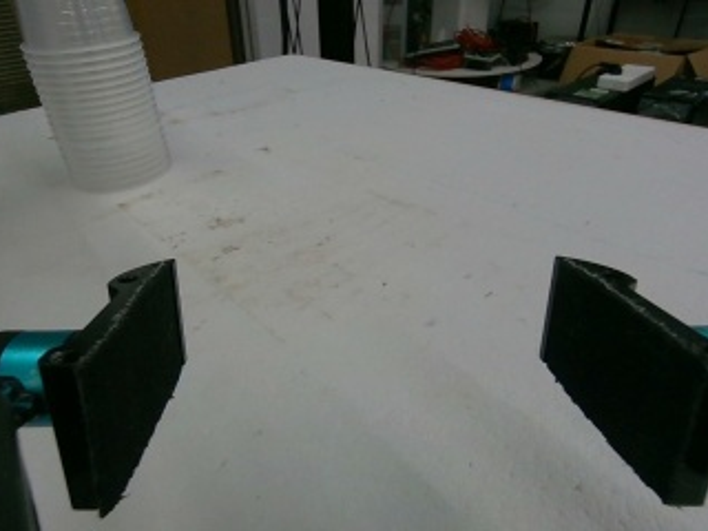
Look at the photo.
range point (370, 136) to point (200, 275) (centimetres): 20.9
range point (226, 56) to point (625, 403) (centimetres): 222.8
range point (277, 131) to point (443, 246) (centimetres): 21.8
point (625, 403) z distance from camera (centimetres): 7.8
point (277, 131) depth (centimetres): 40.0
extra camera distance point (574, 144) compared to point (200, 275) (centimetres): 12.9
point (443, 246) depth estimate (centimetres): 24.2
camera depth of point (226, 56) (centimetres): 201.9
